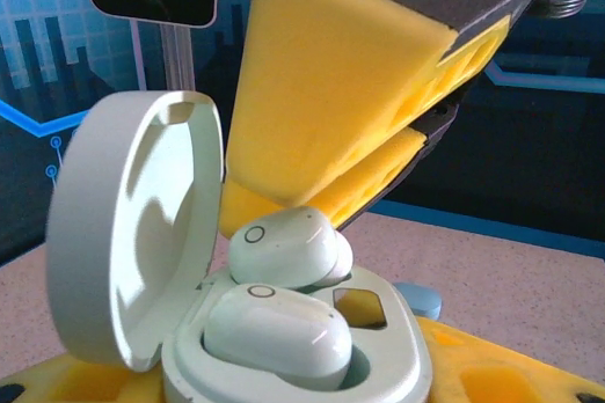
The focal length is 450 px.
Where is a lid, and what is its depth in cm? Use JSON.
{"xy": [132, 225], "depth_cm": 7.4}
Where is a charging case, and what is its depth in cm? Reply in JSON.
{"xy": [135, 293], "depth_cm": 7.4}
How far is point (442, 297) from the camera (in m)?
0.511
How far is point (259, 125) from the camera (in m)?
0.075
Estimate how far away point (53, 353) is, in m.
0.440
